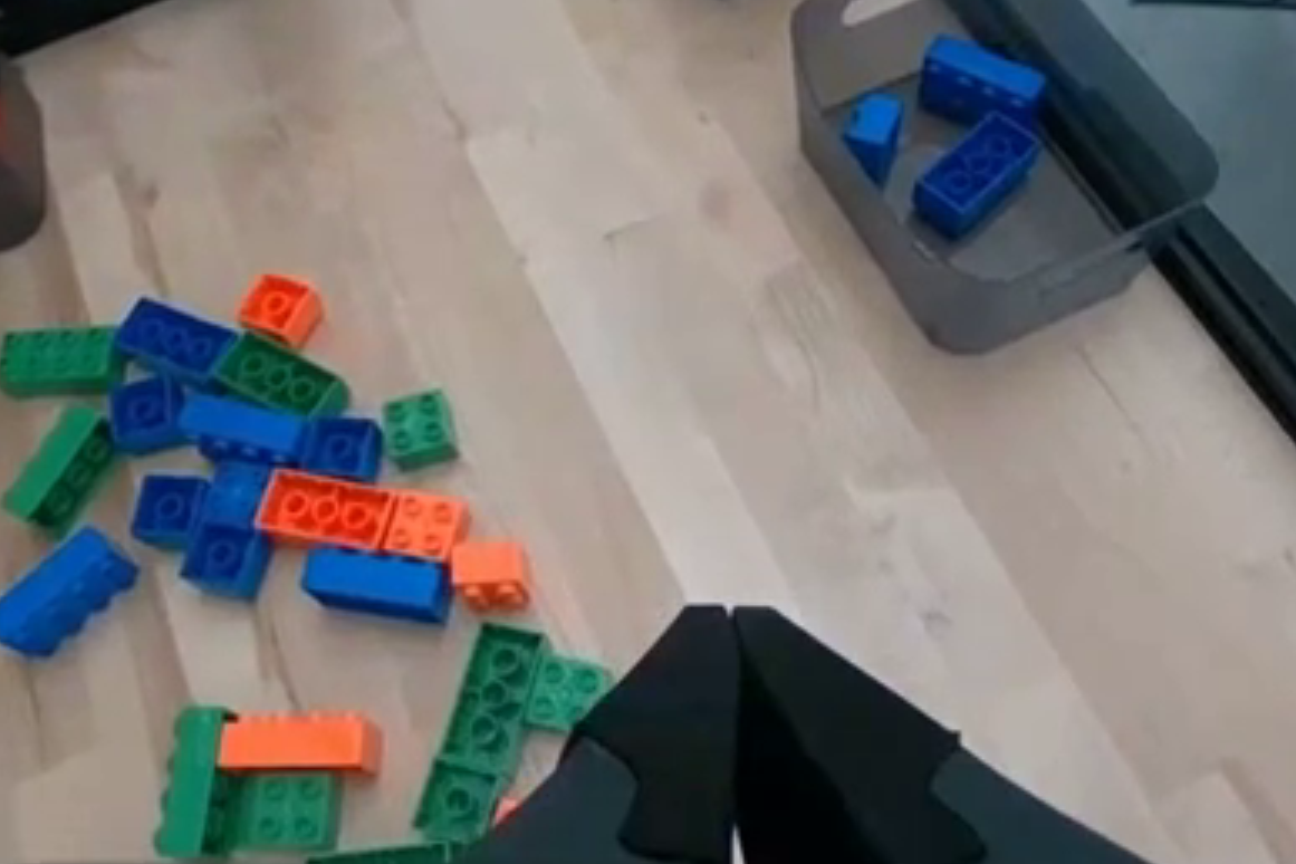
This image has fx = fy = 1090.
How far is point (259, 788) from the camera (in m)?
0.48
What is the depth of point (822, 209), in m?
0.60
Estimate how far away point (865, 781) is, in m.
0.07
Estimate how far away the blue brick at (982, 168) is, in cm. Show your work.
True span ≈ 7.5 cm
Edge pixels: (929, 222), (1024, 127)
Span in pixels = √((1024 − 929)² + (222 − 127)²) = 134 px
Distance = focal length × true span / span in pixels = 1090 × 7.5 / 134 = 61.0 cm
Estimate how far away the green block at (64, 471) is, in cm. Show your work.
True span ≈ 6.2 cm
Edge pixels: (30, 521), (103, 417)
Span in pixels = √((103 − 30)² + (521 − 417)²) = 127 px
Distance = focal length × true span / span in pixels = 1090 × 6.2 / 127 = 53.2 cm
